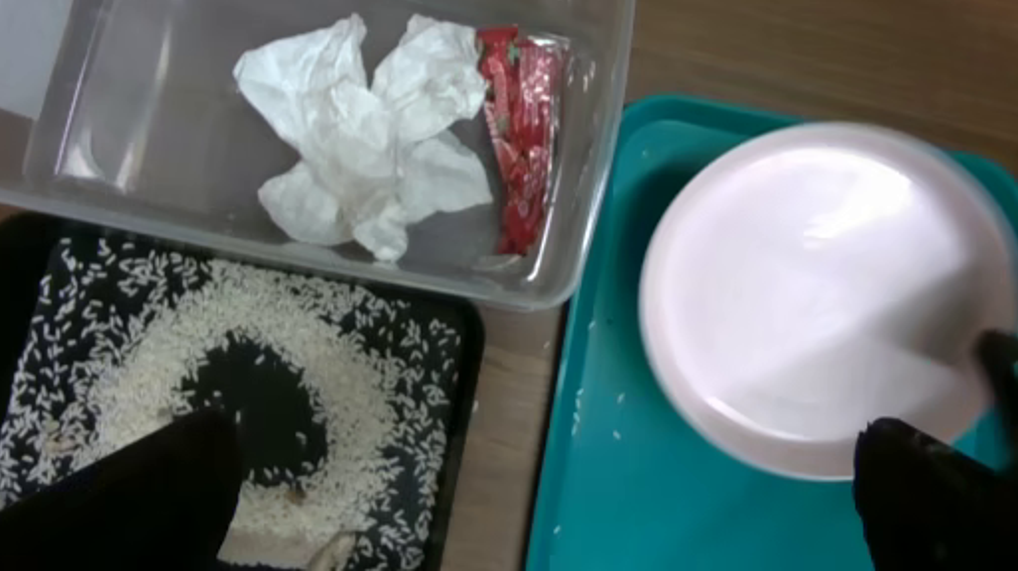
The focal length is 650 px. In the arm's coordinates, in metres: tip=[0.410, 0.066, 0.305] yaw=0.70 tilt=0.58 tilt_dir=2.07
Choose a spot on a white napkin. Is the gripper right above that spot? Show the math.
White napkin: at (383, 173)
Spot straight below the gripper: (484, 328)
Offset right in the image ≈ -0.059 m
Offset up in the image ≈ 0.087 m
Image right, in the arm's axes = (cos(yaw), sin(yaw)) = (cos(0.70), sin(0.70)) = (0.765, 0.644)
Image up, in the arm's axes = (-sin(yaw), cos(yaw)) = (-0.644, 0.765)
Move = offset right · image right + offset up · image up = -0.059 · (0.765, 0.644) + 0.087 · (-0.644, 0.765) = (-0.101, 0.029) m
Target = tip + move = (0.410, 0.066) + (-0.101, 0.029) = (0.309, 0.095) m
Length of the move = √((-0.101)² + 0.029²) = 0.105 m
Lined up (within 0.02 m)? 0.105 ≥ 0.02, so no
